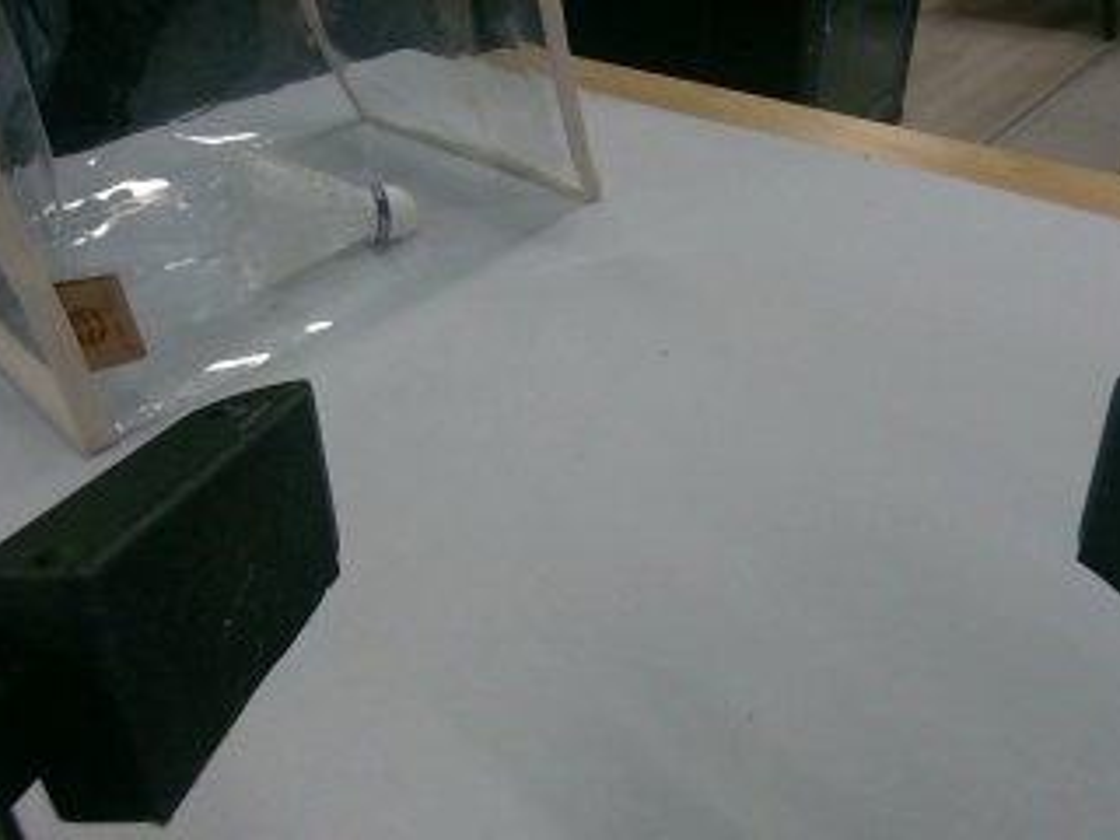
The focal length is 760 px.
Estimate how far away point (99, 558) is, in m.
0.06
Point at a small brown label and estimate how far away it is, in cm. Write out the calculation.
Location: (96, 302)
Edge pixels: (84, 277), (118, 362)
Size in pixels = sqrt((118 - 84)^2 + (362 - 277)^2) = 92 px
True size ≈ 2.9 cm
Distance = focal length * true size / size in pixels = 760 * 2.9 / 92 = 24.0 cm
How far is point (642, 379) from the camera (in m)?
0.28
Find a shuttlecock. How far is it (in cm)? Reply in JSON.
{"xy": [313, 218], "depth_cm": 36.8}
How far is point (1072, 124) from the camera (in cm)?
216.4
